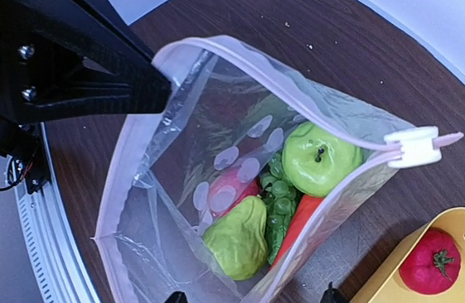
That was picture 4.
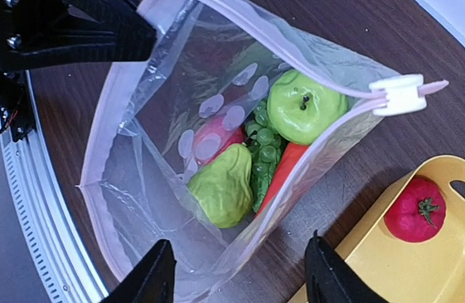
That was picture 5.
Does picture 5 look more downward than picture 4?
yes
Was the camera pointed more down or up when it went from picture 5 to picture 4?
up
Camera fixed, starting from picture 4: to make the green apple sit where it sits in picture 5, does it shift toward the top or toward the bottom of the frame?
toward the top
